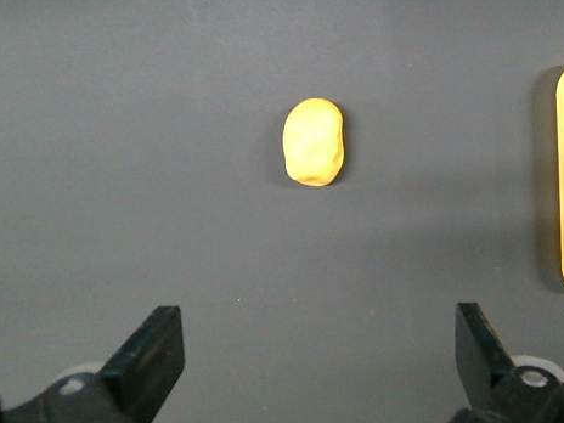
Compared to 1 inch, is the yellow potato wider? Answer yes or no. Yes
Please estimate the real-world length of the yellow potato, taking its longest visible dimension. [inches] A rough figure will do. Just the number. 4
